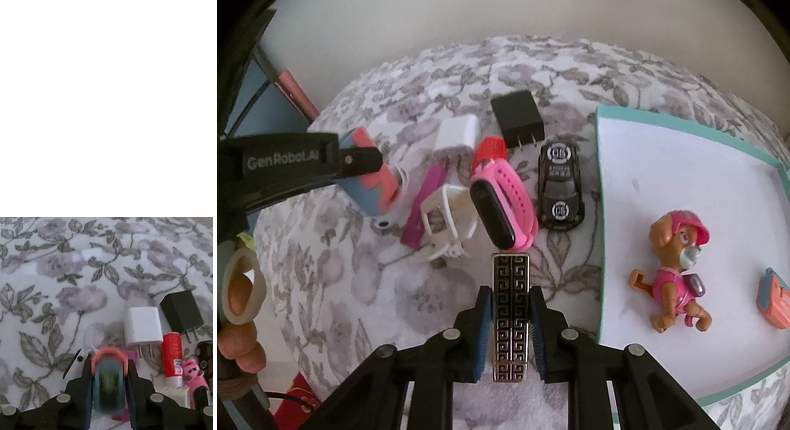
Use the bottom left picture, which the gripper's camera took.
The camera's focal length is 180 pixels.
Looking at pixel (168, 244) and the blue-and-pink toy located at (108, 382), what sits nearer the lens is the blue-and-pink toy located at (108, 382).
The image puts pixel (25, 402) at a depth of 168 mm.
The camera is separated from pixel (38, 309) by 217 mm.
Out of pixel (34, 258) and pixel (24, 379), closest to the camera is pixel (24, 379).
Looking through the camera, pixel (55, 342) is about 201 mm away.
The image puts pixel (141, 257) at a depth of 266 mm.
